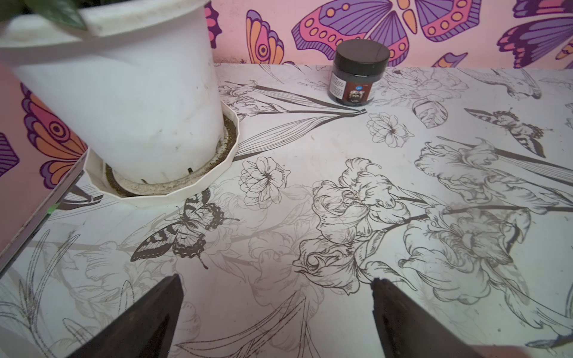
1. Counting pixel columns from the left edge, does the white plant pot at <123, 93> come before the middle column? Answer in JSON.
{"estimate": "yes"}
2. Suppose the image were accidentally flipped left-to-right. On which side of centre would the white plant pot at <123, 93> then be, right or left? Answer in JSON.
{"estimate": "right"}
